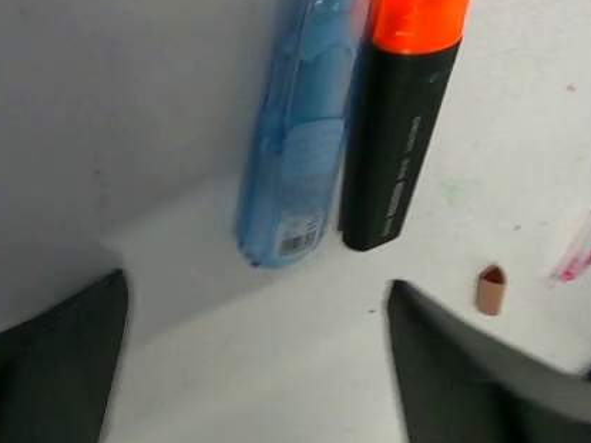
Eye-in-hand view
[INFO] the spot at pixel x=81, y=191 camera distance: 129 mm.
[INFO] spatial distance the spot at pixel x=581, y=392 to the light-blue plastic marker at x=301, y=113: 87 mm.
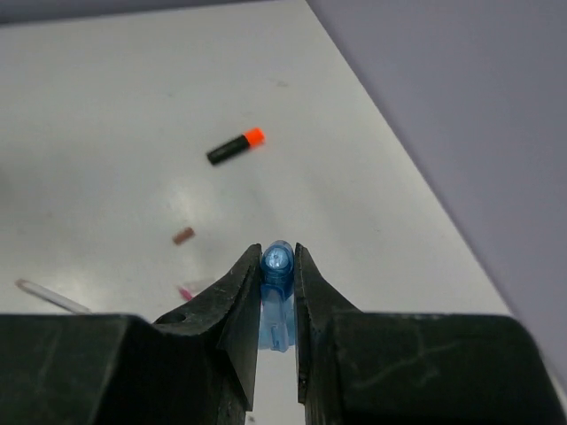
[INFO] the dark red cap at x=183, y=235 camera distance: 517 mm.
[INFO] spatial distance the dark red cap at x=183, y=235 to the light-blue marker at x=277, y=264: 419 mm.
